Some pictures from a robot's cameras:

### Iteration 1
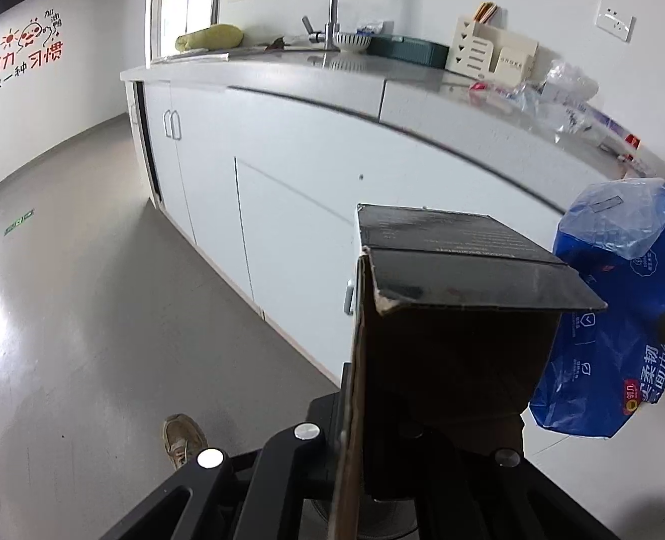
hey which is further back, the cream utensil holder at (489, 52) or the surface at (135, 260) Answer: the surface at (135, 260)
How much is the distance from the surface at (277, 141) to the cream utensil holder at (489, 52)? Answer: about 22.0in

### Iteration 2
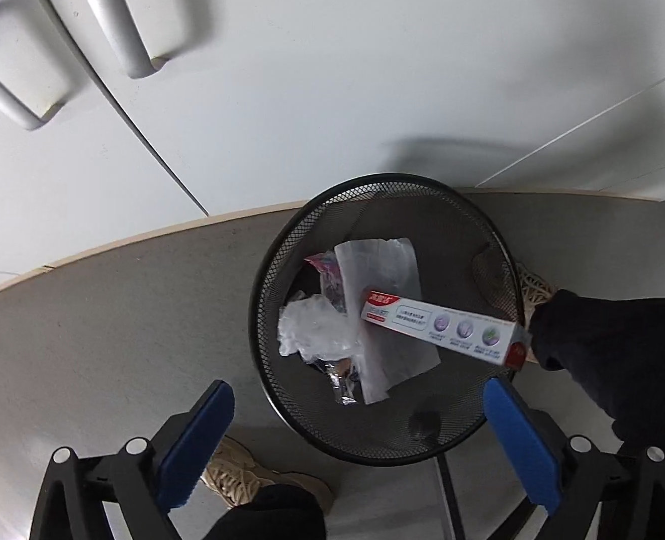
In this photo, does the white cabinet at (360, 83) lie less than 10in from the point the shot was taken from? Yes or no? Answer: yes
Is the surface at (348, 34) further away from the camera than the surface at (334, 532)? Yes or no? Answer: no
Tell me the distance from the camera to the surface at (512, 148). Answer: about 10.1in
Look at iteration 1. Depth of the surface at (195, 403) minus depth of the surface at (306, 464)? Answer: about 27.4in

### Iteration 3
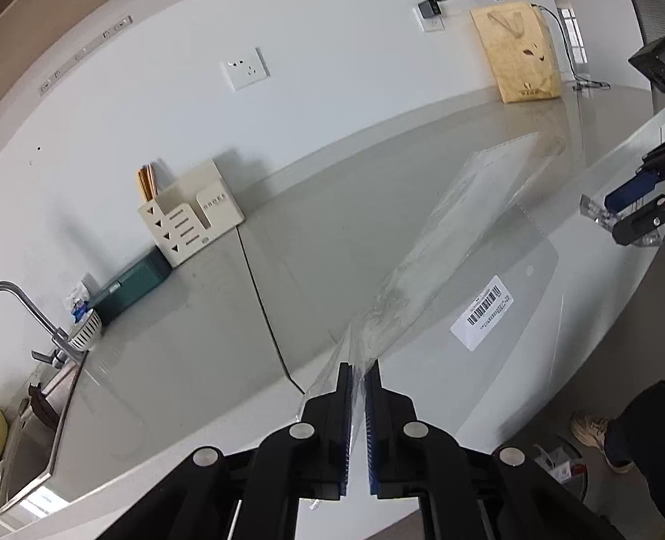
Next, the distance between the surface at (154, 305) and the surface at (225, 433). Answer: about 15.8in
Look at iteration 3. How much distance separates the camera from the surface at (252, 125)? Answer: about 27.2in
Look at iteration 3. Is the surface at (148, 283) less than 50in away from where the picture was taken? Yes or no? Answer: yes
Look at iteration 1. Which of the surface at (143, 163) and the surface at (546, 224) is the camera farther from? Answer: the surface at (143, 163)
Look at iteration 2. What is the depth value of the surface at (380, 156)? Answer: about 10.3in
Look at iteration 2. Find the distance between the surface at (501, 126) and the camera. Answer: about 8.3in
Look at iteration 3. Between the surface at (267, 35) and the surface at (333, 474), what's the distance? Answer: about 33.7in
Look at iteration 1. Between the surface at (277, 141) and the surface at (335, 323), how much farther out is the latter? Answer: about 6.7in
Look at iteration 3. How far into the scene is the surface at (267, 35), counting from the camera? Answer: about 23.8in
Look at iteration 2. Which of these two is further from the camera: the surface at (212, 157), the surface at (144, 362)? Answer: the surface at (144, 362)
